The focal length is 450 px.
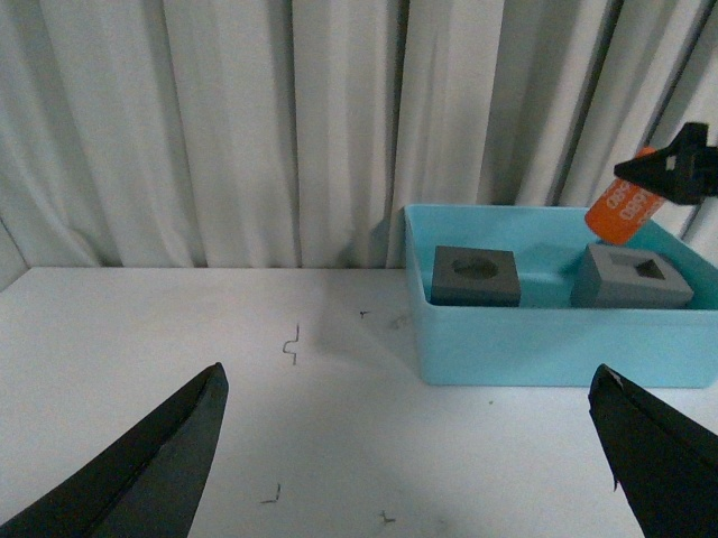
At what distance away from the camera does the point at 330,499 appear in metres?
0.349

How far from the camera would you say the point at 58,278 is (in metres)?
0.616

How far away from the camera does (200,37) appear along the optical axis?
47.3 centimetres

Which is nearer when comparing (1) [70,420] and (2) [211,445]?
(2) [211,445]

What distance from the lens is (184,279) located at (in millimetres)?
615

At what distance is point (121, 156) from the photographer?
1.779 ft

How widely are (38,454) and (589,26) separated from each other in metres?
0.677

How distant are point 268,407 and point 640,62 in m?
0.538

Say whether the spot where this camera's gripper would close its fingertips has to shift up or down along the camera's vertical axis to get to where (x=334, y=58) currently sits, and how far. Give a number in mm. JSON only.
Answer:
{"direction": "up", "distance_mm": 257}

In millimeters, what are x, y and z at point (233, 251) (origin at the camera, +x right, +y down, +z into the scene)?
(-175, -33, 628)

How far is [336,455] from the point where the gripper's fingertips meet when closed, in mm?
313

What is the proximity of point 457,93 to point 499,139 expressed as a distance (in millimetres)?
88

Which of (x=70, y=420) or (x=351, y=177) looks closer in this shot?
(x=70, y=420)

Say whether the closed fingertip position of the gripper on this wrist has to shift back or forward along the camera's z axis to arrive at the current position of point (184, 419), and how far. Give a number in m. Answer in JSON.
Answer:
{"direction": "back", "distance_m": 0.022}

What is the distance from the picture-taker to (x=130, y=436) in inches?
2.95

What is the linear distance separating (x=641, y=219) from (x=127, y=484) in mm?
412

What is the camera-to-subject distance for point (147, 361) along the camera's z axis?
48.3 cm

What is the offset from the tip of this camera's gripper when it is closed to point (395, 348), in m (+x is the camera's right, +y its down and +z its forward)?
(0.032, 0.060, 0.402)

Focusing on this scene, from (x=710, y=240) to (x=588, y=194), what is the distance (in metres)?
0.215

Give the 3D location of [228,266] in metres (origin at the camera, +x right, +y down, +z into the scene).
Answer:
(-0.187, -0.013, 0.642)

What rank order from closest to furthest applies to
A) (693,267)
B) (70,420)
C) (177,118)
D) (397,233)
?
(70,420) → (693,267) → (177,118) → (397,233)

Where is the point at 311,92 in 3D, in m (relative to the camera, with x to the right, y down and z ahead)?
(-0.053, -0.206, 0.502)

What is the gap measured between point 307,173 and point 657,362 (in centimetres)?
42.9

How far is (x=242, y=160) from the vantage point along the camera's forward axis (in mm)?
551

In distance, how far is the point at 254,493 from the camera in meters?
0.352

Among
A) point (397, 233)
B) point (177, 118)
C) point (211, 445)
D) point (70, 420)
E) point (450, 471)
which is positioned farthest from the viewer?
point (397, 233)

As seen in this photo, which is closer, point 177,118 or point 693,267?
point 693,267
